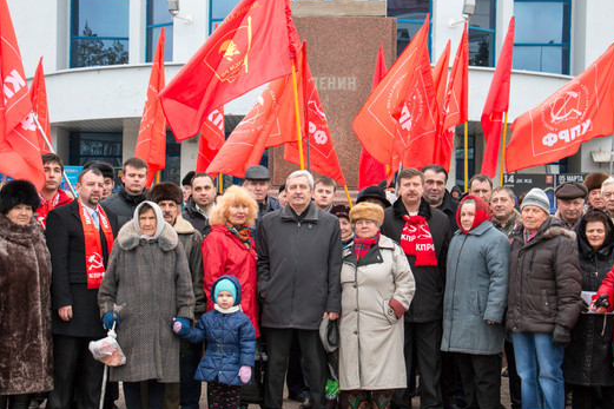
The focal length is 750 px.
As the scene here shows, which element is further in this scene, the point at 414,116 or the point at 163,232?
the point at 414,116

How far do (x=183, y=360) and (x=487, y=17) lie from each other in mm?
19026

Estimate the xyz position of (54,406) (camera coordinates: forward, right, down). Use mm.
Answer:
(5652, -1910, 1526)

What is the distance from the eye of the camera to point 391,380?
19.1ft

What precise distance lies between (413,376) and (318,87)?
4.18 meters

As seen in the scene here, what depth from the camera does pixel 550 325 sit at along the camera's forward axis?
18.3 feet

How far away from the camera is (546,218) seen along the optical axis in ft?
19.1

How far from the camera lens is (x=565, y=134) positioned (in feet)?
28.8

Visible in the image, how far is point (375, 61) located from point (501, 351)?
448 centimetres

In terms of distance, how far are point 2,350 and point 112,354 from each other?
31.5 inches

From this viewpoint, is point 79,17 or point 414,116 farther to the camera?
point 79,17

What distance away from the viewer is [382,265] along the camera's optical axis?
5.93m

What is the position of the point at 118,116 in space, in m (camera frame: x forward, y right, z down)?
(20.90, -5.27, -2.47)

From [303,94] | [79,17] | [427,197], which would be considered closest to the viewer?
[427,197]

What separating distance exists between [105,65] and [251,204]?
1862cm

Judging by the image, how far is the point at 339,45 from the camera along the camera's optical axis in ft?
30.6

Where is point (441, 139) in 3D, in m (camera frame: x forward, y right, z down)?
(9.07, 1.62, -0.78)

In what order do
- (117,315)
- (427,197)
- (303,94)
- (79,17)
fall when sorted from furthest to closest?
(79,17) > (303,94) > (427,197) > (117,315)

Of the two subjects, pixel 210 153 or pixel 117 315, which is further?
pixel 210 153

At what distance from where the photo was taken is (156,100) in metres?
9.74

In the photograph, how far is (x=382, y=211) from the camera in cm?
601

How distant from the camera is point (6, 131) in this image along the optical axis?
269 inches

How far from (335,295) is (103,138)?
63.3 feet
